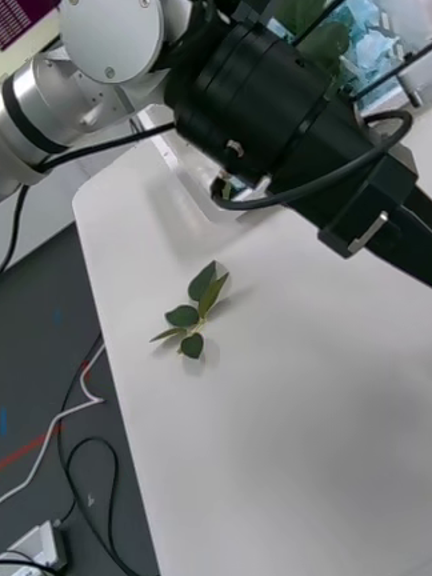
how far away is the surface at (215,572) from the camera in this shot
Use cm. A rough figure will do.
42 cm
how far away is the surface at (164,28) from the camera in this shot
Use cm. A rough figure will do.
30 cm
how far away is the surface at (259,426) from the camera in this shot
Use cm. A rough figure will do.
49 cm
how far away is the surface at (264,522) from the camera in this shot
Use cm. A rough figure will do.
43 cm
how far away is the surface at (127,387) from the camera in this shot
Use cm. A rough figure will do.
62 cm
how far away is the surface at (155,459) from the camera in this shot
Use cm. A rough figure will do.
53 cm
